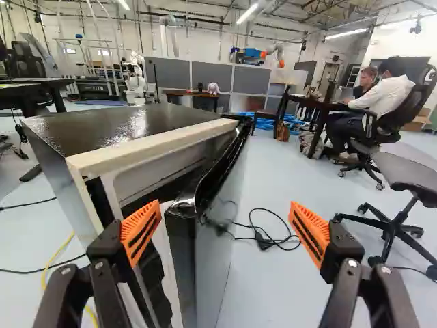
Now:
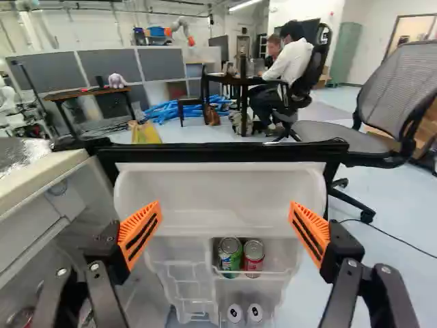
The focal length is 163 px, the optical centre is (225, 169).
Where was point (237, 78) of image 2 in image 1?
[320, 102]
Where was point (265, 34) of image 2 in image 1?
[358, 64]
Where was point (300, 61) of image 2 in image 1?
[396, 97]
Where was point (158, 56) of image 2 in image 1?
[249, 73]
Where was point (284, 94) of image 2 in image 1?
[369, 125]
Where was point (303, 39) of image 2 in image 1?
[404, 76]
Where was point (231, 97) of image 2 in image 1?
[304, 119]
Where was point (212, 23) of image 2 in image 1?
[304, 49]
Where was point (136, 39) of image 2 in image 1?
[235, 58]
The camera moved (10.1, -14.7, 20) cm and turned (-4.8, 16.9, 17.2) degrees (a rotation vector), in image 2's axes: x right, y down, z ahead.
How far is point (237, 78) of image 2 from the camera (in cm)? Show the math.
In image 1: (320, 102)
Lens distortion: small
With the camera's turn undone = (320, 102) rotated by (4.8, -16.9, -17.2) degrees = (243, 76)
Shift in x = 243 - 237 = 6 px, too small to triangulate
Depth ~ 205.5 cm
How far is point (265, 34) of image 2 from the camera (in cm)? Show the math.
In image 1: (358, 64)
Lens distortion: small
With the camera's turn undone = (358, 64) rotated by (4.8, -16.9, -17.2) degrees = (265, 35)
Shift in y = 35 - 34 = 1 px, too small to triangulate
Depth ~ 631.8 cm
